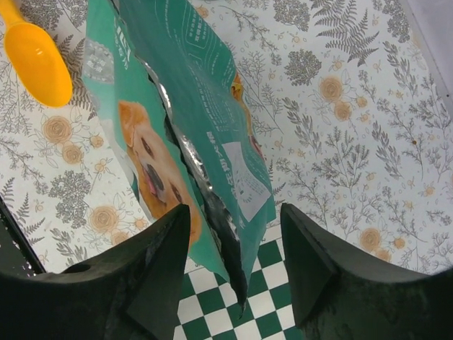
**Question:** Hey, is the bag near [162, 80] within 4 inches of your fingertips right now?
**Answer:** yes

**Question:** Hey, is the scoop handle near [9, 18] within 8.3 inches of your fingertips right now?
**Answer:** no

